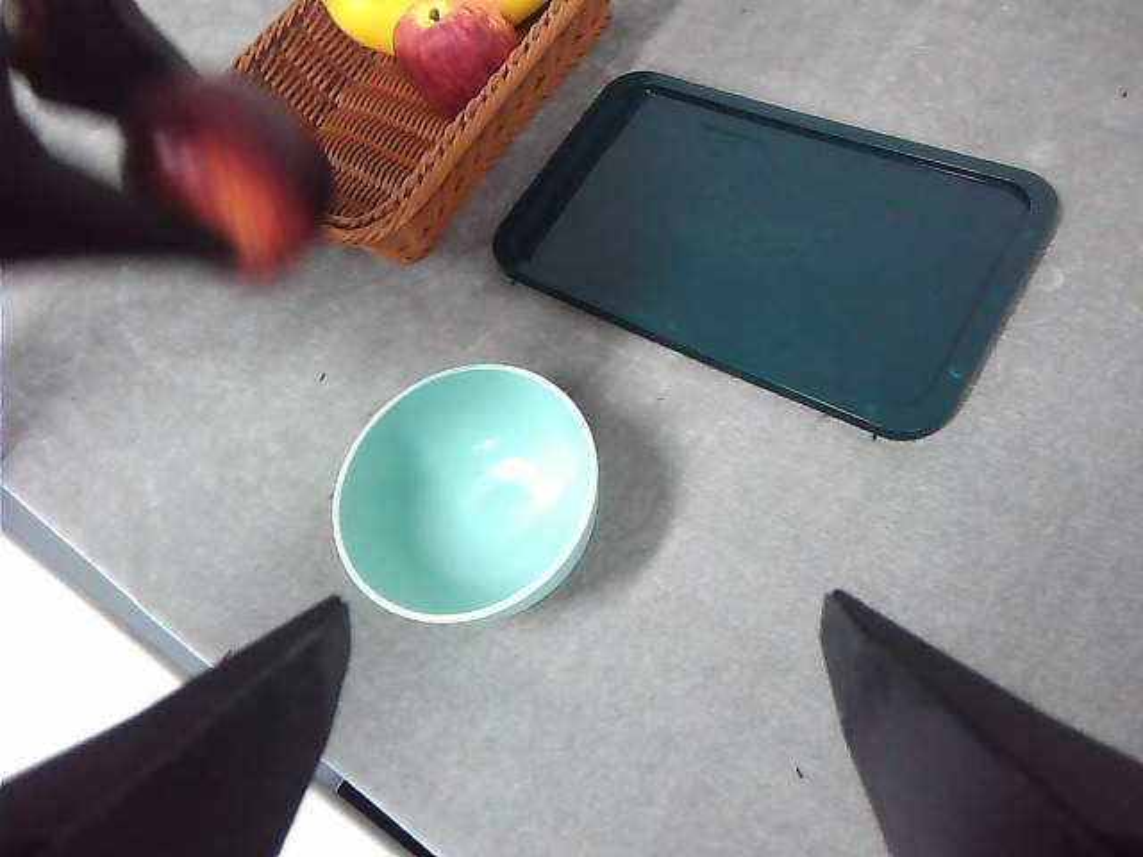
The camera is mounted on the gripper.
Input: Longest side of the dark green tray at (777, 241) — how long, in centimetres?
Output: About 27.4 centimetres, I think.
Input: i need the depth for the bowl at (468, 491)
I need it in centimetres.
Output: Roughly 40.8 centimetres.
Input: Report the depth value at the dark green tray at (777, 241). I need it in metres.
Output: I'd estimate 0.432 metres.
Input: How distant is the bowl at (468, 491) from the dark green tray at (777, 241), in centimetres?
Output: I get 21.1 centimetres.
